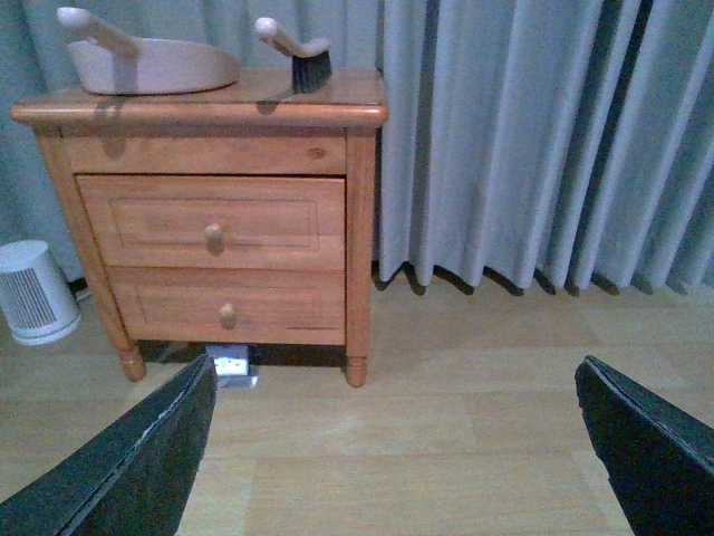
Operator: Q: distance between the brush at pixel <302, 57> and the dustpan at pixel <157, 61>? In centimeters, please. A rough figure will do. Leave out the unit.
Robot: 21
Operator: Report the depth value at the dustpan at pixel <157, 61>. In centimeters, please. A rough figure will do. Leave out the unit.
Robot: 59
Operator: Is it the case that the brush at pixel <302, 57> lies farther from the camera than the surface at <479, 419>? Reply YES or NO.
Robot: NO.
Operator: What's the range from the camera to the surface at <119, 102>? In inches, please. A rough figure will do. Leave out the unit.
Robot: 23
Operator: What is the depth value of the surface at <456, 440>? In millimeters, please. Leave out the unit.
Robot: 760
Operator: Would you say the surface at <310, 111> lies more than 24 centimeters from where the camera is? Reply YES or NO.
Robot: YES.
